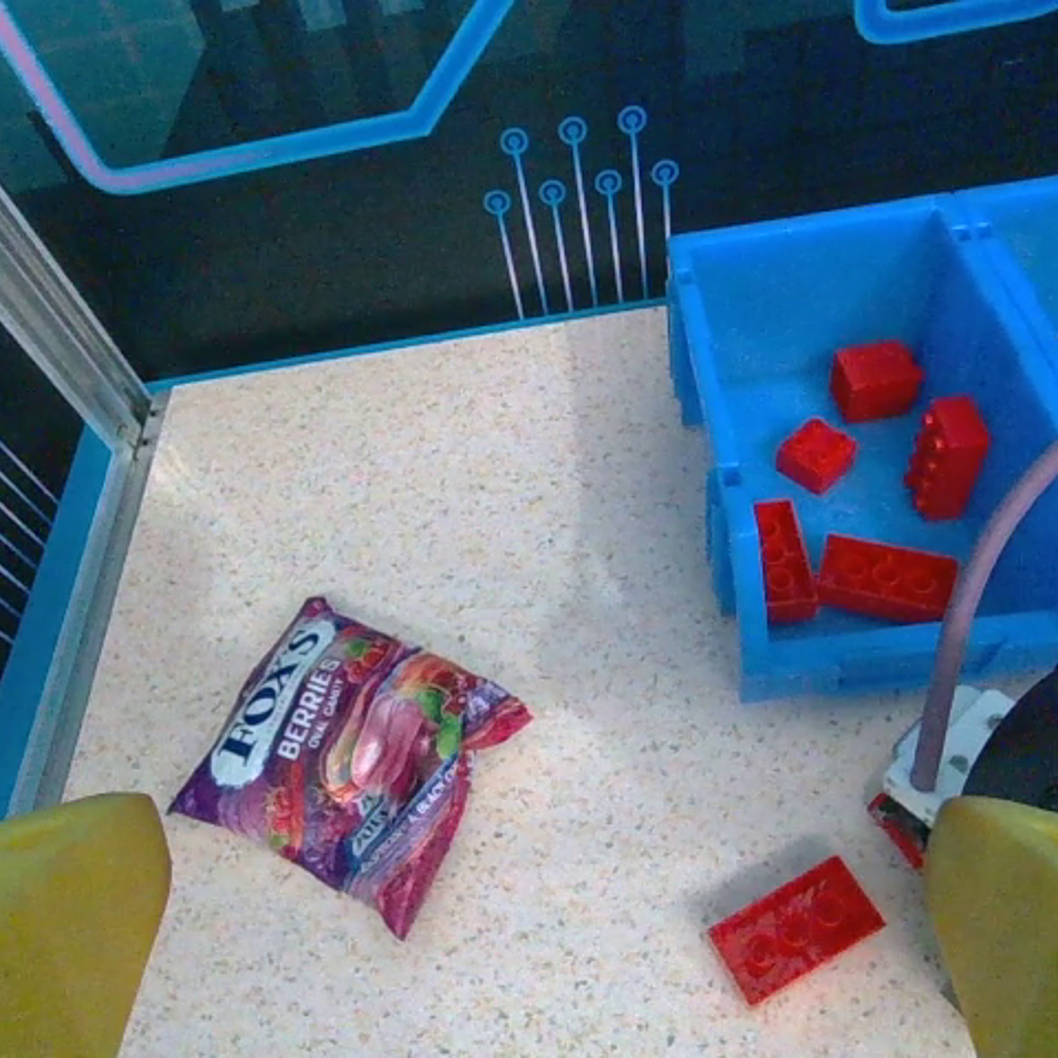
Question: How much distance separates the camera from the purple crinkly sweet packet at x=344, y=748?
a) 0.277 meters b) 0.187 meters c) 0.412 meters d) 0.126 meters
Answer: c)

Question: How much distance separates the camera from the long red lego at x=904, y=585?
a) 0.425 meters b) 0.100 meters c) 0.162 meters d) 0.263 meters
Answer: a)

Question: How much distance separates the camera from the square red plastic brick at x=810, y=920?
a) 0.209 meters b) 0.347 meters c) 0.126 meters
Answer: b)

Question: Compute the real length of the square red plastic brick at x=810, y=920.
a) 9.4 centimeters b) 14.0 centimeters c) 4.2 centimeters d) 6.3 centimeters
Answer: d)

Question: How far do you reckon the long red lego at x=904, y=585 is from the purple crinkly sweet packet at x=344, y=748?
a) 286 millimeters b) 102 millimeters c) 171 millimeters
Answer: a)

